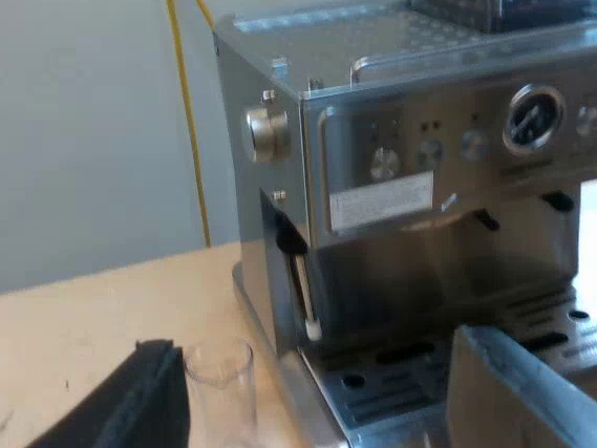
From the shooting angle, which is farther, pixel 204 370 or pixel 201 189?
pixel 201 189

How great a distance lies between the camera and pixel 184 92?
1.09 m

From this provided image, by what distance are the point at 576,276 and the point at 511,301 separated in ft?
0.28

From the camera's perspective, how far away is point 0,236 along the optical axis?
3.670ft

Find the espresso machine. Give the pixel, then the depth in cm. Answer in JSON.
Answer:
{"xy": [430, 273], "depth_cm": 57.7}

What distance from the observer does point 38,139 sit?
3.467 feet

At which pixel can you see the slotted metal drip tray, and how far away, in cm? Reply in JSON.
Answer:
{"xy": [546, 336], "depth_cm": 56.0}

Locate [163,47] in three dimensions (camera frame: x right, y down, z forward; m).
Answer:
(-0.219, -0.286, 1.044)

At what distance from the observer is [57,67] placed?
100.2cm

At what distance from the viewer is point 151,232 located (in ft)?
3.99

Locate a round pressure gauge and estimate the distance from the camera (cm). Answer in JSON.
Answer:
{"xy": [532, 119], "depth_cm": 40.2}

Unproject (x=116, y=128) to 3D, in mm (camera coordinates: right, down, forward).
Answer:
(-308, -162, 1091)

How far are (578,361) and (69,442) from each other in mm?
523

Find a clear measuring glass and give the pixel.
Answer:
(224, 388)

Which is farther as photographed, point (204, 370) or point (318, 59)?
point (204, 370)

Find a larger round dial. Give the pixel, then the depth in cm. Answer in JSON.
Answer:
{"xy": [268, 131], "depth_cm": 41.7}

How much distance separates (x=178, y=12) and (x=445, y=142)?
0.76 meters

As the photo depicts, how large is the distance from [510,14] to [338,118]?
171 millimetres

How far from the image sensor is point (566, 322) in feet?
1.88

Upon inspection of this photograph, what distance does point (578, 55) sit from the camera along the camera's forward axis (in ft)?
1.29

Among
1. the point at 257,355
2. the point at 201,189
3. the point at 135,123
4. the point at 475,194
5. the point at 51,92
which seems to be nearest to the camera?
the point at 475,194

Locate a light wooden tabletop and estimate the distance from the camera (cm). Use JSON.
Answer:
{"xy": [63, 325], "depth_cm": 71.5}

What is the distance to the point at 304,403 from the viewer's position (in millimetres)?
510
